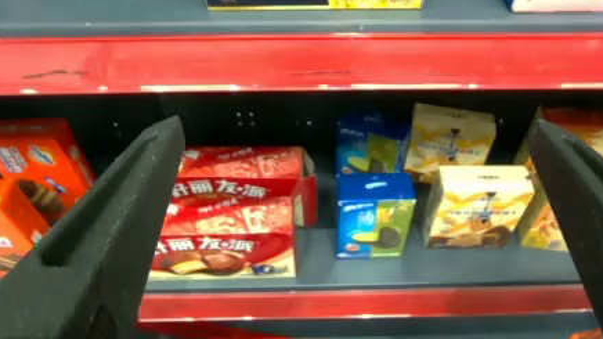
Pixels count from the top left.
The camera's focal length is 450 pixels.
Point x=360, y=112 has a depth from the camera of 0.647 metres.
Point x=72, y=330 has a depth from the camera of 0.069 metres.
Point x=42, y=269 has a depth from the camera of 0.076 metres.
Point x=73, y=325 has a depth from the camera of 0.070 metres.
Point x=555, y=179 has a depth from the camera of 0.106 metres.
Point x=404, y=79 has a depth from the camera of 0.312 metres.
